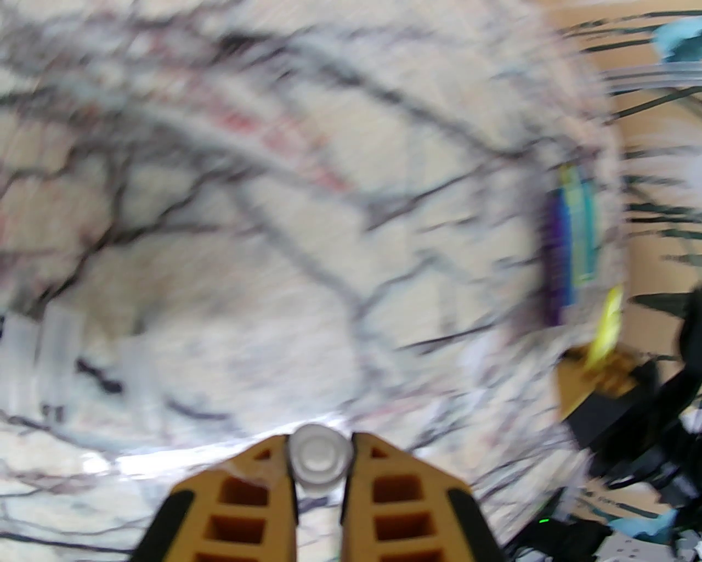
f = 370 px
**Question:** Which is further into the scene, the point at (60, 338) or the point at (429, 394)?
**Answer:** The point at (429, 394)

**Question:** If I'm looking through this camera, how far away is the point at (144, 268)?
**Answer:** Approximately 0.123 m

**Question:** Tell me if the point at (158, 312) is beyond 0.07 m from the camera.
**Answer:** Yes

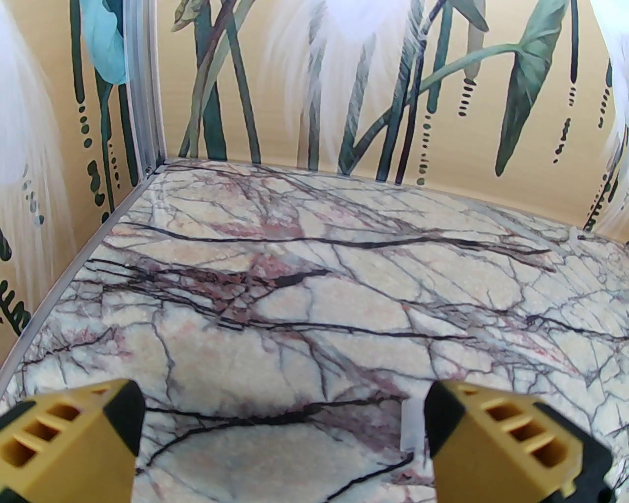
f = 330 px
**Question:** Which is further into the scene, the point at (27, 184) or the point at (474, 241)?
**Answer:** The point at (474, 241)

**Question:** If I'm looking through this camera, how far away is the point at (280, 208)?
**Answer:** Approximately 0.351 m

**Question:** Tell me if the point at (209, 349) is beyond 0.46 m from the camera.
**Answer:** No

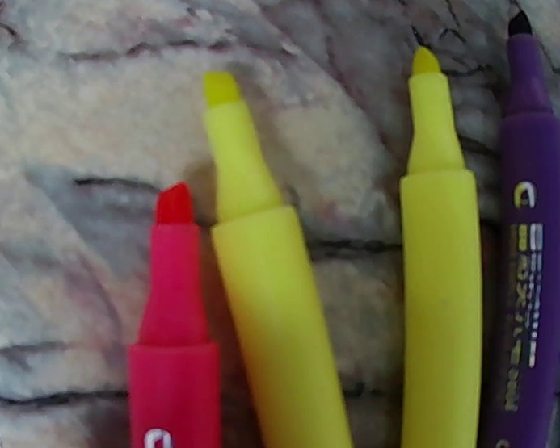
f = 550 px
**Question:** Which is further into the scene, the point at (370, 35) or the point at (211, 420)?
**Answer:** The point at (370, 35)

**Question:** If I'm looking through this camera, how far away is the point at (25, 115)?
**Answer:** Approximately 0.093 m

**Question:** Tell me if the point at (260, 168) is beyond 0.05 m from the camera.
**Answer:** Yes

